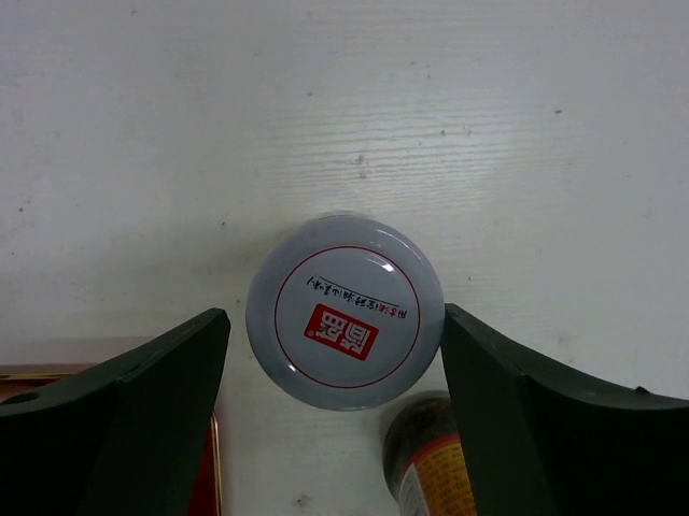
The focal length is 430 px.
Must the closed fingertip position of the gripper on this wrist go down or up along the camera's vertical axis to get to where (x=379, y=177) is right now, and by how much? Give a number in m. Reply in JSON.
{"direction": "up", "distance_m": 0.062}

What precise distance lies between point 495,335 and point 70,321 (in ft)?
0.713

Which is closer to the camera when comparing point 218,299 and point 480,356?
point 480,356

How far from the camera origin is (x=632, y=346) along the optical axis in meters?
0.235

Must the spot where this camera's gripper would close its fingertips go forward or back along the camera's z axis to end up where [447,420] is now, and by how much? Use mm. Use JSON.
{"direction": "forward", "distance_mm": 52}

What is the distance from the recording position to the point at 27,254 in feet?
0.713

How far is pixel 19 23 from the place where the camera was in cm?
20.4

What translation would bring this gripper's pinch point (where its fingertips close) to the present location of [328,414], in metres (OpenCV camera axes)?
(-0.005, 0.065, 0.084)

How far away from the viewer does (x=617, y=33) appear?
214 millimetres

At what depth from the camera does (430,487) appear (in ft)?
0.547

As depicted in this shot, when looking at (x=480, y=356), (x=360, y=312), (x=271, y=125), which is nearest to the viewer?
(x=480, y=356)

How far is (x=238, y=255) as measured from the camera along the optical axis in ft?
0.725

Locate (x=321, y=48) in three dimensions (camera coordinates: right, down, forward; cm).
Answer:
(-1.3, -10.6, 21.0)

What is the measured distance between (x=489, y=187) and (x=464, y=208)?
0.017 metres

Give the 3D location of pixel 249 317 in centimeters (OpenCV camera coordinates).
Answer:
(-3.0, 1.7, 13.0)

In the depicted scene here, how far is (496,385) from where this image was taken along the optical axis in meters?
0.091

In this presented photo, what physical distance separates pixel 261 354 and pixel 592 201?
193mm

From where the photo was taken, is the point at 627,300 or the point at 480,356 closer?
the point at 480,356

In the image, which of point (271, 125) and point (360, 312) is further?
point (271, 125)

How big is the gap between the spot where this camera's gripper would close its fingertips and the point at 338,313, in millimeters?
20

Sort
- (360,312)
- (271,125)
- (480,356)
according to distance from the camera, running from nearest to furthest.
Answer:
(480,356), (360,312), (271,125)

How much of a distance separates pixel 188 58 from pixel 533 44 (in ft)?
0.570

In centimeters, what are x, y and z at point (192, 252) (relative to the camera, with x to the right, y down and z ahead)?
(-8.0, -0.5, 22.0)

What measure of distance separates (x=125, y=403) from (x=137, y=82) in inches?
7.26

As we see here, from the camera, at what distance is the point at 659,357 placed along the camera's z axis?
9.28 inches

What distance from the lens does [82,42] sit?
8.10 inches

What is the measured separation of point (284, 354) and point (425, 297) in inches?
1.84
